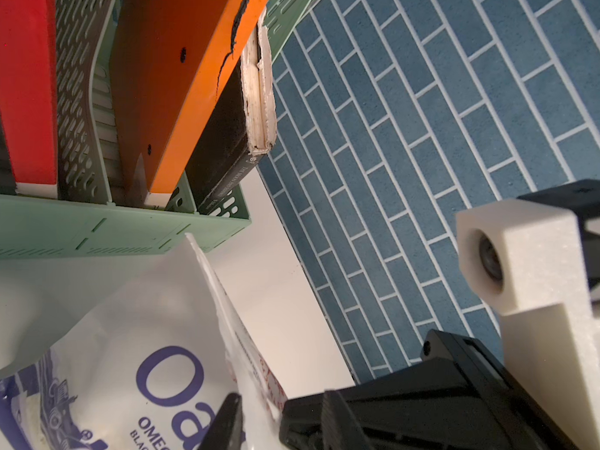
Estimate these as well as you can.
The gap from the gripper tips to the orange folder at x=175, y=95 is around 17.2 cm.
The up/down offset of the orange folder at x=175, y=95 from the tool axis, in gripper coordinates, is 7.6 cm up.
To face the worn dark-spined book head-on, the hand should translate 3.1 cm to the left and 5.0 cm up.
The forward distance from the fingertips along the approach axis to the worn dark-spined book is 14.9 cm.
